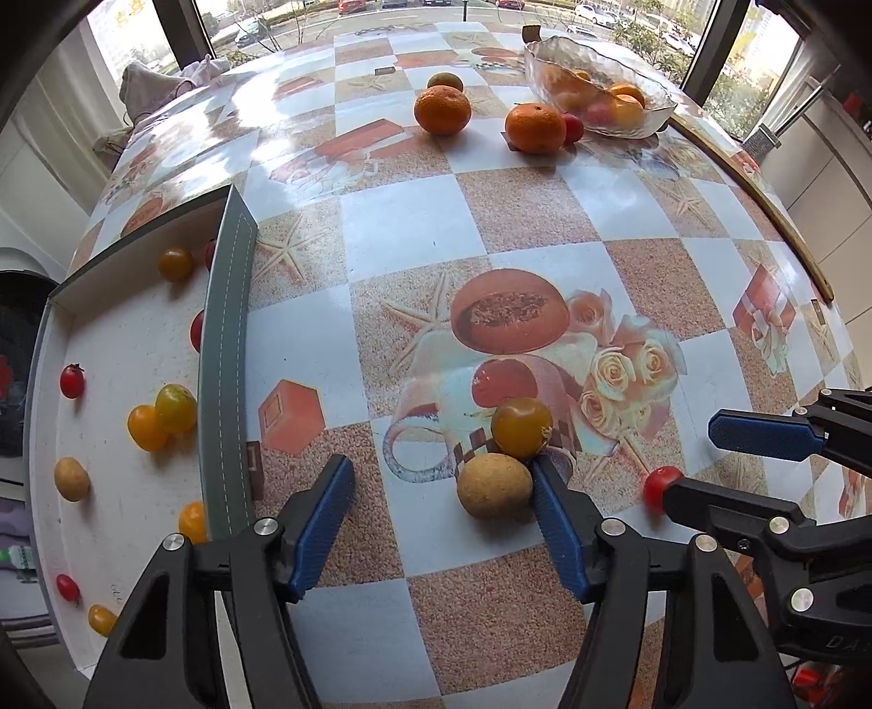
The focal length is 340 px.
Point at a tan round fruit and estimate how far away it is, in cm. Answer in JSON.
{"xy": [495, 486], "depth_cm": 10.4}
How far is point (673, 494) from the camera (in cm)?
9.4
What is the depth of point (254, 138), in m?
0.193
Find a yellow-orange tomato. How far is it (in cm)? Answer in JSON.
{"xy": [192, 518], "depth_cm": 9.5}
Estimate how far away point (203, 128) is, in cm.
21.3
